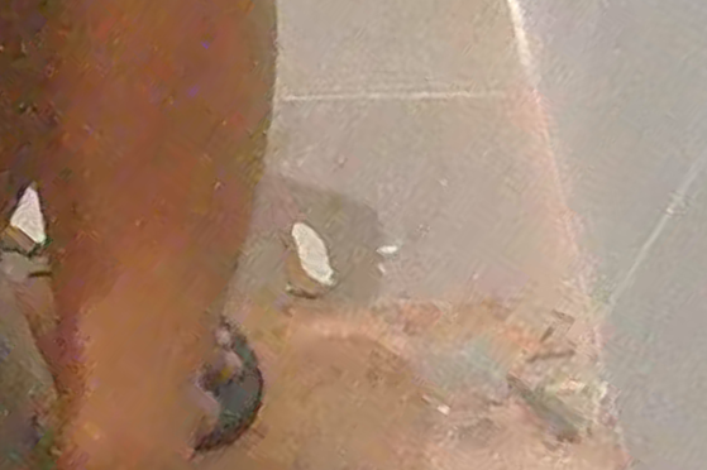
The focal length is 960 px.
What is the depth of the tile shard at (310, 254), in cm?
77.4
